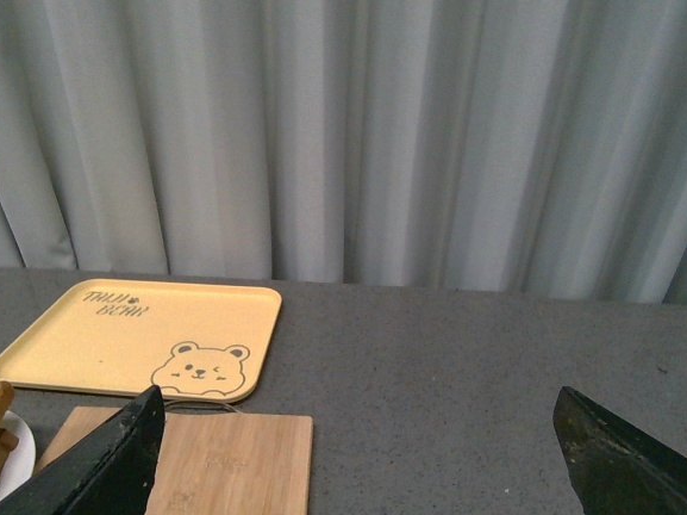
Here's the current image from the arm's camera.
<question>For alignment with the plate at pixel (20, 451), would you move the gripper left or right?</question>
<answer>Easy: left.</answer>
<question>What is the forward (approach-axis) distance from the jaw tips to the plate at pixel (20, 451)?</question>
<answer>About 21.0 cm along the axis.</answer>
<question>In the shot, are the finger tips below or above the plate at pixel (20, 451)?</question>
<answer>The finger tips appear above the plate at pixel (20, 451) in the shot.</answer>
